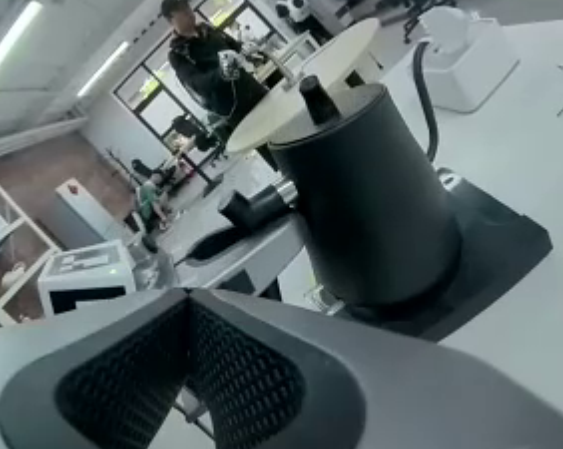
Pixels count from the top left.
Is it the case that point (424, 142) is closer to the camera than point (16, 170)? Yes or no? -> yes
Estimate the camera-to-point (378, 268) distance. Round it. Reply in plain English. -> About 24 centimeters.
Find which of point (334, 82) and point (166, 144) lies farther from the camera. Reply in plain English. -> Point (166, 144) is deeper.
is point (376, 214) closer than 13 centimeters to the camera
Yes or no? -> no
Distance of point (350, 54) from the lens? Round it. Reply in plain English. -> The depth is 113 centimeters.
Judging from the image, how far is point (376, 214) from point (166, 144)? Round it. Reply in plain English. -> ~490 centimeters
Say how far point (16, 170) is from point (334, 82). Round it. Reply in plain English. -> Around 423 centimeters, point to point.
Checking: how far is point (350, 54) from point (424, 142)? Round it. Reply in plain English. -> Around 89 centimeters.
